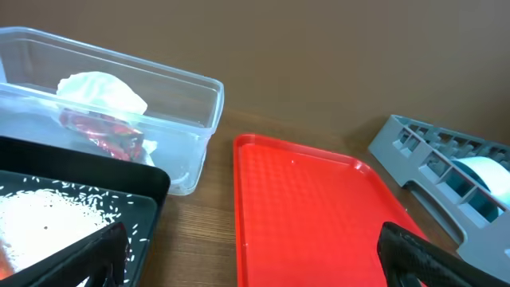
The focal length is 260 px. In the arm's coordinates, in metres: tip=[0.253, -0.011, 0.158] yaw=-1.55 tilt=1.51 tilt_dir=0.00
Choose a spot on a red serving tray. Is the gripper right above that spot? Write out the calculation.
Red serving tray: at (315, 202)
Going straight down, the gripper lands: below the picture
Offset right in the picture ≈ 0.154 m
Offset up in the picture ≈ 0.243 m
Picture right, in the arm's axes = (cos(yaw), sin(yaw)) = (cos(-1.55), sin(-1.55)) = (0.021, -1.000)
Picture up, in the arm's axes = (-sin(yaw), cos(yaw)) = (1.000, 0.021)
Move = offset right · picture right + offset up · picture up = 0.154 · (0.021, -1.000) + 0.243 · (1.000, 0.021) = (0.246, -0.149) m
New position = tip + move = (0.253, -0.011) + (0.246, -0.149) = (0.499, -0.160) m
Length of the move = √(0.246² + (-0.149)²) = 0.288 m
Lined up (within 0.02 m)? 0.288 ≥ 0.02, so no
